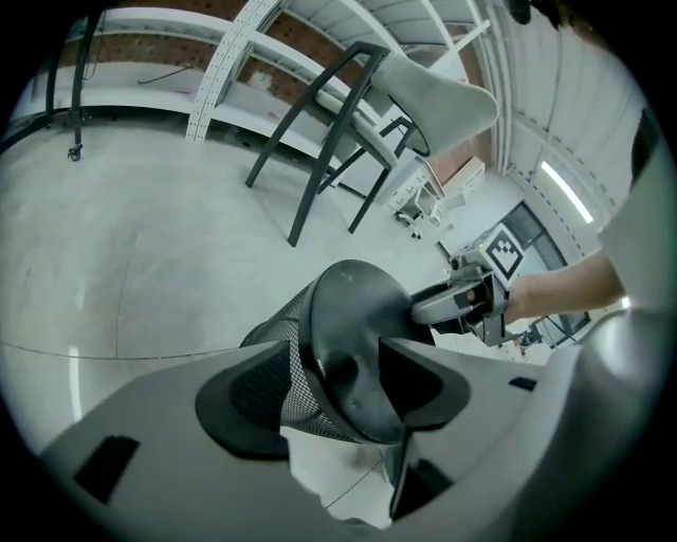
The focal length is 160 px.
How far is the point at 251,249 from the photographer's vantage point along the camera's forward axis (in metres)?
0.419

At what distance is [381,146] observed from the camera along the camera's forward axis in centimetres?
39.9

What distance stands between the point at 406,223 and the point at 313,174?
2.041m

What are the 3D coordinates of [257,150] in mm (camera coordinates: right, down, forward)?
(-494, -746, 823)

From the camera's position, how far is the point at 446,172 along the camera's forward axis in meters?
2.497

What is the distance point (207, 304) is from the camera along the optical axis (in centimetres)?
27.3

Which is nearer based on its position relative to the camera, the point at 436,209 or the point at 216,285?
the point at 216,285

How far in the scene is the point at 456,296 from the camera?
6.47 inches

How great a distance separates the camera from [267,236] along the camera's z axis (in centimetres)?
48.3

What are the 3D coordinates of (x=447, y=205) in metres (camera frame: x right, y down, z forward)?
(1.539, -0.855, 1.851)

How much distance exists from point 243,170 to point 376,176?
1.144 meters

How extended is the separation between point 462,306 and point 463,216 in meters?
4.762

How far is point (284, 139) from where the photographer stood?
76.3 centimetres

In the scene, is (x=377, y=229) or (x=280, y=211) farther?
(x=377, y=229)

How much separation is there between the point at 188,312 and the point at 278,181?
73.2cm

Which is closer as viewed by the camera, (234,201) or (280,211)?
(234,201)

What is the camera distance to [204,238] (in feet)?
1.124

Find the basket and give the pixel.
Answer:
[350, 324]
